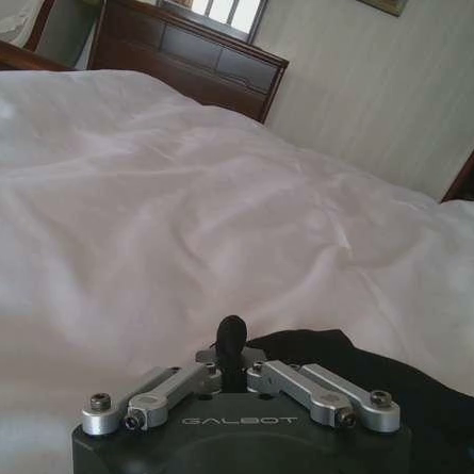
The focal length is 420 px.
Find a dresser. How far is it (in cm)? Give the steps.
Pixel: (217, 69)
Edge pixels: (97, 29), (278, 86)
Apparent size = √((278 - 97)² + (86 - 29)²) = 190 px
Actual size ≈ 114.6 cm
Distance from the camera = focal length · actual size / apparent size = 420 · 114.6 / 190 = 253.3 cm
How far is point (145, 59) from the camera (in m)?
2.537
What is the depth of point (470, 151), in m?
3.097
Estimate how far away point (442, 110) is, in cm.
299.6
